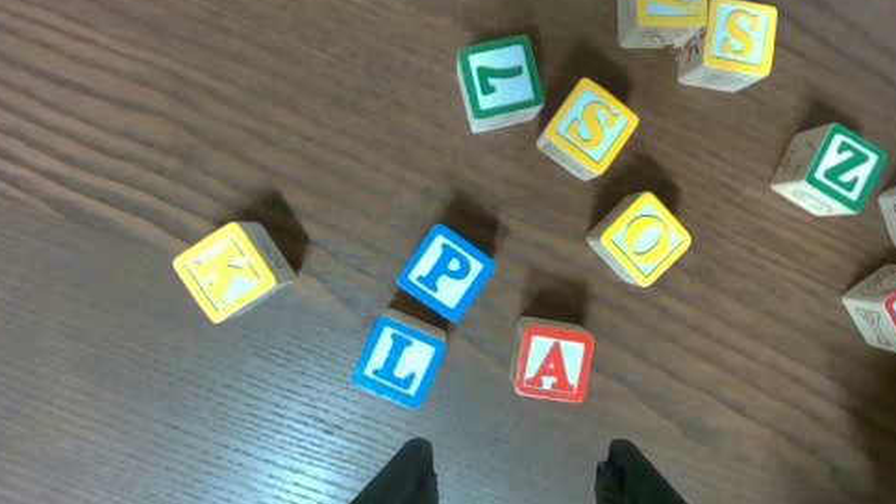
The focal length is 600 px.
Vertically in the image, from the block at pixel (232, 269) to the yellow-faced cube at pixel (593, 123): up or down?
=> up
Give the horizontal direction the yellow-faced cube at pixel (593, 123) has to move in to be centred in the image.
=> left
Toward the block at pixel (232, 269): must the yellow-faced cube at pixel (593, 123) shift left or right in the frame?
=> left
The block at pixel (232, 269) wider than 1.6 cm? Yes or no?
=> yes
